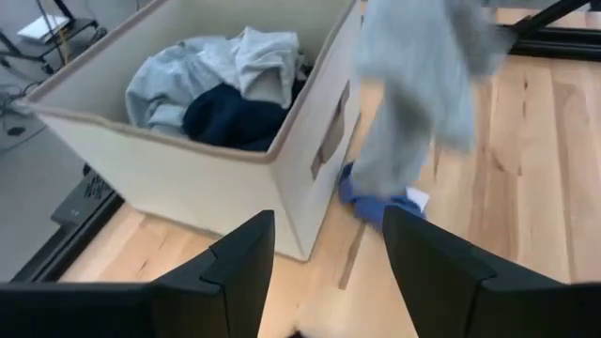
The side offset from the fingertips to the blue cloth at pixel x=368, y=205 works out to 7.6 centimeters right.
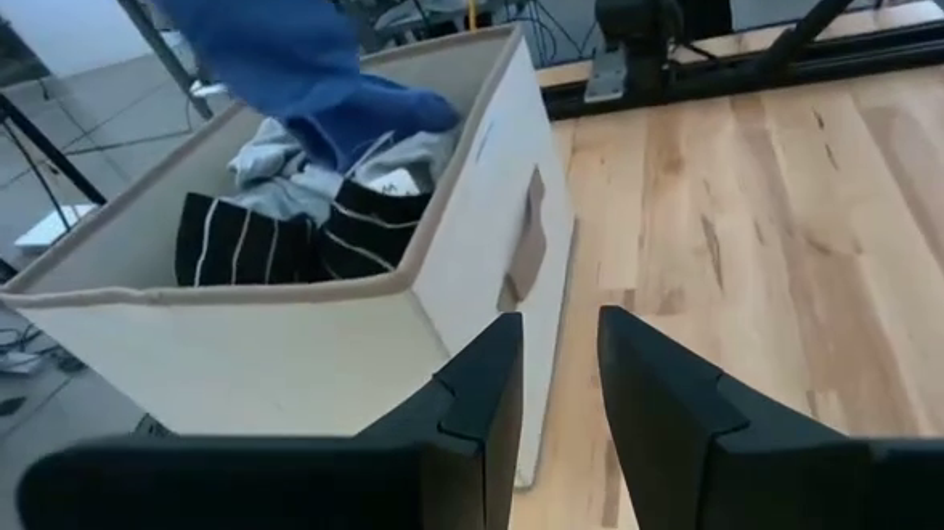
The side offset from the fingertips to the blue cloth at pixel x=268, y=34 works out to 16.9 centimeters left.
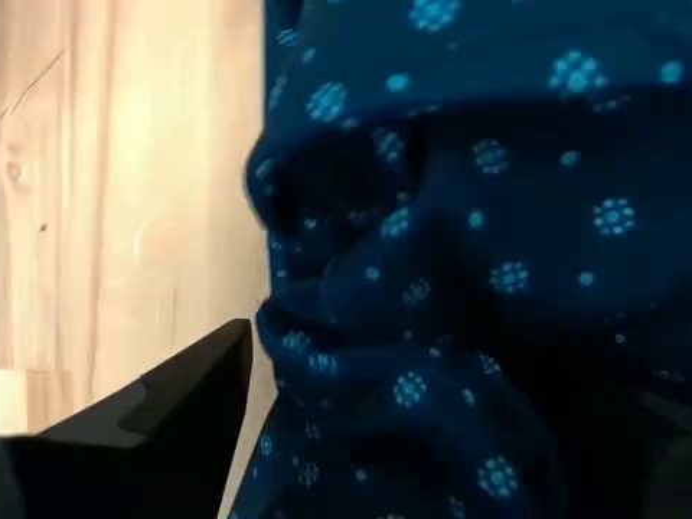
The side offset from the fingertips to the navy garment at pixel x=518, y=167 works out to 1.6 centimeters right.
